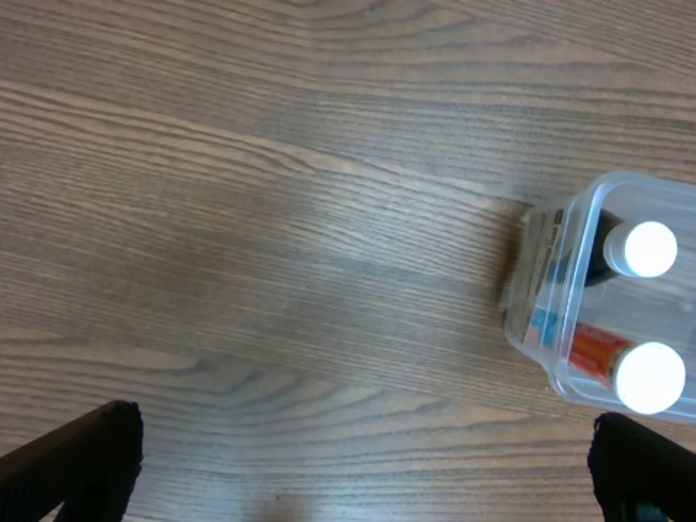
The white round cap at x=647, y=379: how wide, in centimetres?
3 cm
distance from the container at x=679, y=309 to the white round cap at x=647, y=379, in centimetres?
20 cm
